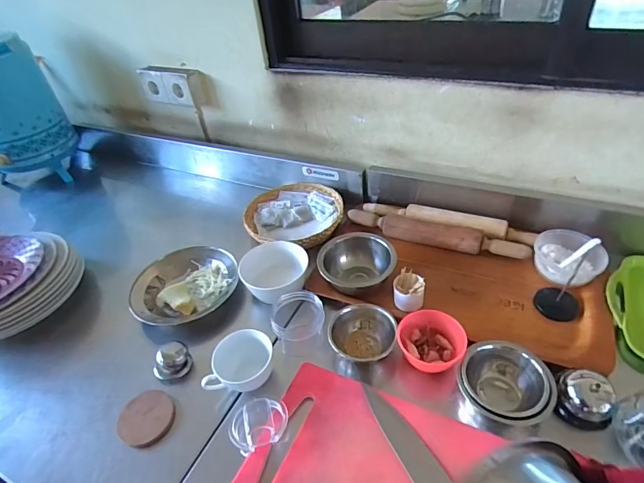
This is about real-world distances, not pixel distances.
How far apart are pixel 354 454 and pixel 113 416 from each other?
395 millimetres

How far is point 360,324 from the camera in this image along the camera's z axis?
26.70 inches

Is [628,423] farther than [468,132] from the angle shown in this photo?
No

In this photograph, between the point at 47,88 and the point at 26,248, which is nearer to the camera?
the point at 26,248

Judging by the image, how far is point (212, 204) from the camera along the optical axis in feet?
4.140

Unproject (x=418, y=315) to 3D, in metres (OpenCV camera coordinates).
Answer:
(0.161, 0.124, 0.669)

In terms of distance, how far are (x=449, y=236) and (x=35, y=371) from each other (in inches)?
32.42

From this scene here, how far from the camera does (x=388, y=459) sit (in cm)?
53.8

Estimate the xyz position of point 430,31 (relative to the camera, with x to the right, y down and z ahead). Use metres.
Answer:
(0.215, -0.416, 0.794)

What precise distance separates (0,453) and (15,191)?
1.132 metres

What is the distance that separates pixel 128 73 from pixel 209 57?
376 millimetres

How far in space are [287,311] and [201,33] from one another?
2.553 ft

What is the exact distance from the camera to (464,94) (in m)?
0.785

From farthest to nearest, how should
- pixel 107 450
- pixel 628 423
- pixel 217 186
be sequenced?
pixel 217 186 > pixel 107 450 > pixel 628 423

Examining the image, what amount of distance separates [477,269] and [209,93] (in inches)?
33.39

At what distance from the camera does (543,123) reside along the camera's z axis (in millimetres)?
748

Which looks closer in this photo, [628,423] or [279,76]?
[628,423]

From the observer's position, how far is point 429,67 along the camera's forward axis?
2.630ft

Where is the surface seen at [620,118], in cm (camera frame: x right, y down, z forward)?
(50.1, -20.7, 67.4)

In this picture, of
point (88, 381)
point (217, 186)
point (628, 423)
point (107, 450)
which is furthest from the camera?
point (217, 186)

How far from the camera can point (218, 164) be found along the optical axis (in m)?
1.200

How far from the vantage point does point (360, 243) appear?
0.789 metres

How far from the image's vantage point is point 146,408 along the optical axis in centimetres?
63.4
